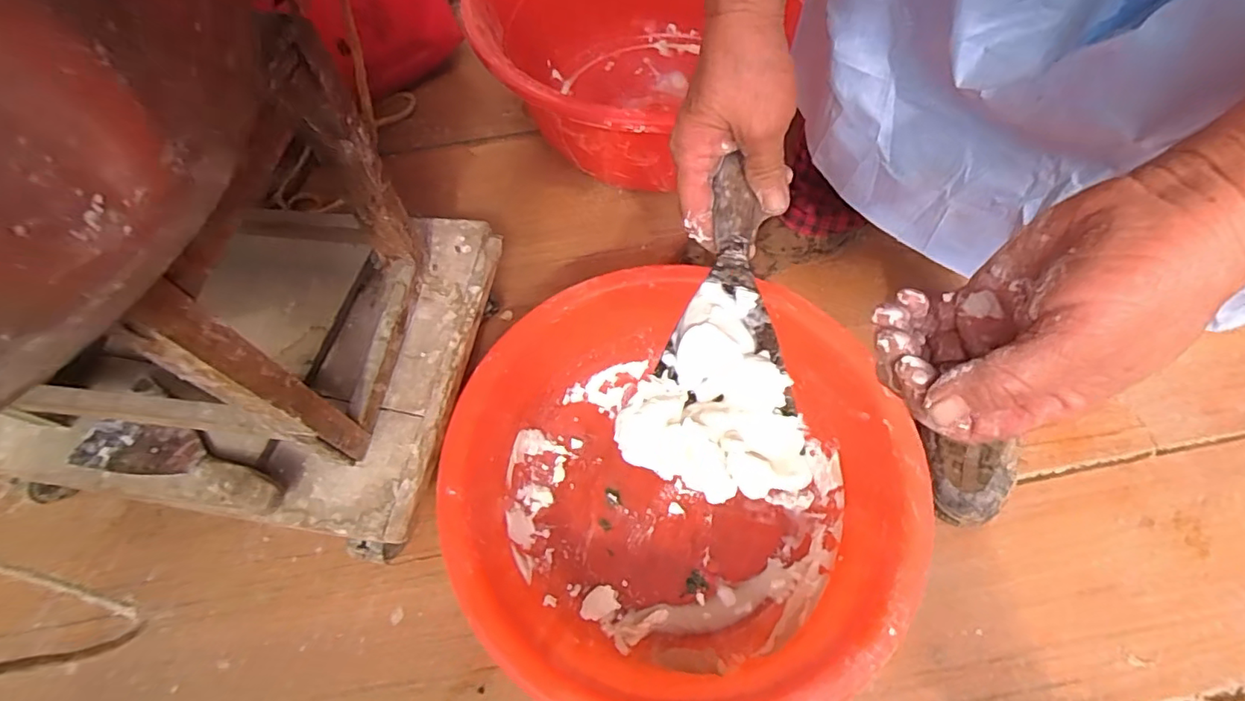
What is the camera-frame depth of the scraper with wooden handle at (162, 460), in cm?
47.6
